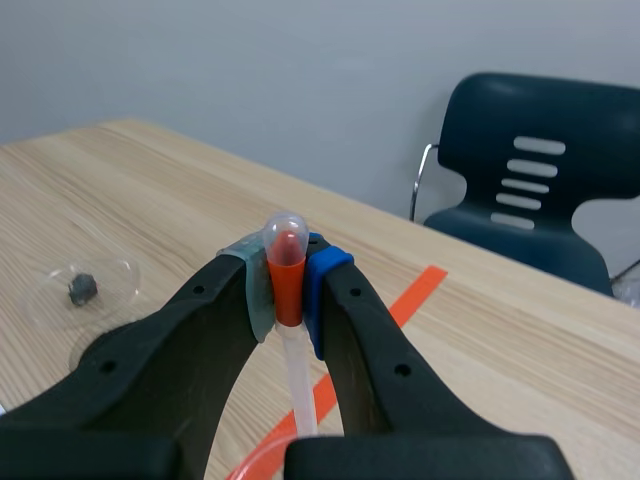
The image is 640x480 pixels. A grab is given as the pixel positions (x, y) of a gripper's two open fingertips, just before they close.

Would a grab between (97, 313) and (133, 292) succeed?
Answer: No

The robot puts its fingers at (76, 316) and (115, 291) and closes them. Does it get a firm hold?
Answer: No

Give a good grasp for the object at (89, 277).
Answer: [[64, 289], [105, 298]]

